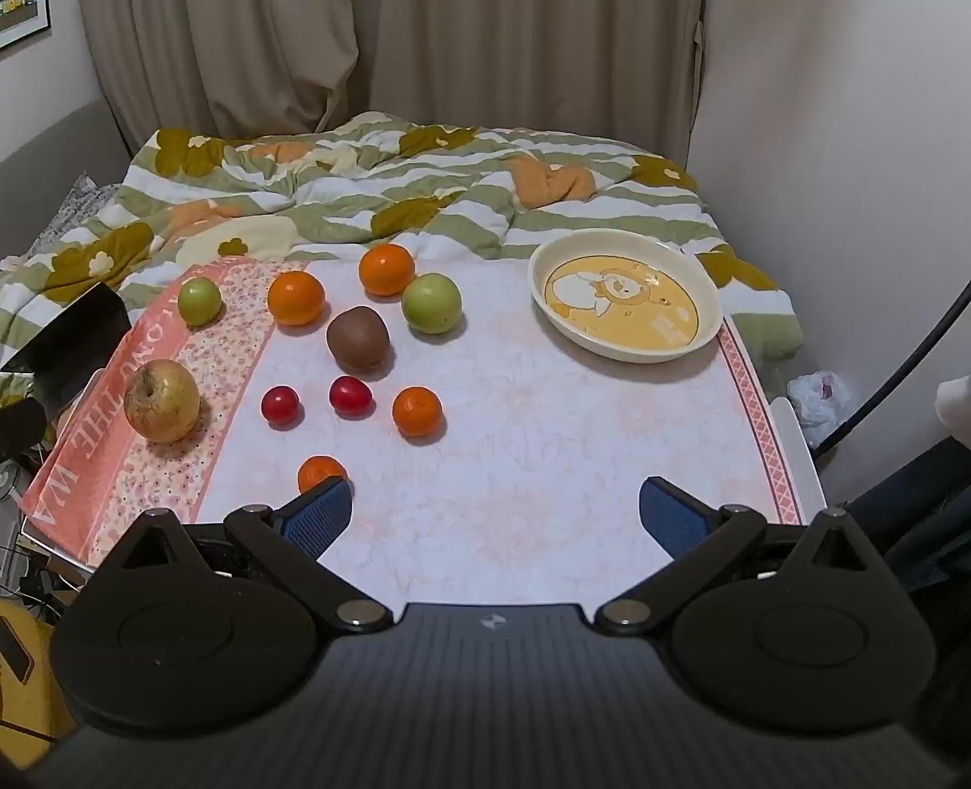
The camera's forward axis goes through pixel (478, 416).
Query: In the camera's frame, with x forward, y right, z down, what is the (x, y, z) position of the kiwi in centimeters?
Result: [36.6, -11.0, -2.7]
